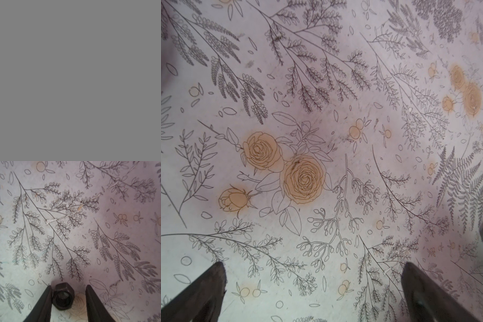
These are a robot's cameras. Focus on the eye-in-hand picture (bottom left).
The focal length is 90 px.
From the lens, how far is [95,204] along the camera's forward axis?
9.5cm

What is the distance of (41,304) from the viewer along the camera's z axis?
2.60 inches

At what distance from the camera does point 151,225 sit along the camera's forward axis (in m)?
0.11

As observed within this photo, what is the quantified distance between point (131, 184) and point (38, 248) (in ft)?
0.37

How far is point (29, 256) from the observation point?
90 millimetres

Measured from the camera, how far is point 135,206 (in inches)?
4.01

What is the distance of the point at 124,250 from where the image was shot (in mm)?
104

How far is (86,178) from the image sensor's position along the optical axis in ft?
0.30

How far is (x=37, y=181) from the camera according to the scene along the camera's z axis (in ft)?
0.28

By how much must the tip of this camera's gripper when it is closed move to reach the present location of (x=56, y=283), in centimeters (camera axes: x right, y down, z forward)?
(-1.3, -0.6, 0.2)

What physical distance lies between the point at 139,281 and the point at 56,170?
14.1 cm

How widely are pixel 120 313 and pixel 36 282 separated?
10.0 centimetres

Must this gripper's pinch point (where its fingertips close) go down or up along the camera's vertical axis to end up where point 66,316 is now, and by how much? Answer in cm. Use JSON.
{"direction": "down", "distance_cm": 2.9}

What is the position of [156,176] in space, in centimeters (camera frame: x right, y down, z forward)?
(7.7, -6.3, 10.2)

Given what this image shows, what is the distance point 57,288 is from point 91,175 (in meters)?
0.11

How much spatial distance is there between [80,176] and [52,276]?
0.329 ft

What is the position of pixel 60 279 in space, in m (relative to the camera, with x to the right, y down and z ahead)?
(-0.022, 0.038, 0.097)

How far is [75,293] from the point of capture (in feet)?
0.33

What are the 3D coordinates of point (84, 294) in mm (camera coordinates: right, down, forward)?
(4, 55, 103)

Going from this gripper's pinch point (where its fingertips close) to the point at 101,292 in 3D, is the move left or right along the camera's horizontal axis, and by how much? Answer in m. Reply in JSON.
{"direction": "right", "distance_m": 0.036}

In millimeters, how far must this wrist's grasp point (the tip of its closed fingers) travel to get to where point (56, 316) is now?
34

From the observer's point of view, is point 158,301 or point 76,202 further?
point 158,301

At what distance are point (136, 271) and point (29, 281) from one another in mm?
116

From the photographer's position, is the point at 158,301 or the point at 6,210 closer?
the point at 6,210
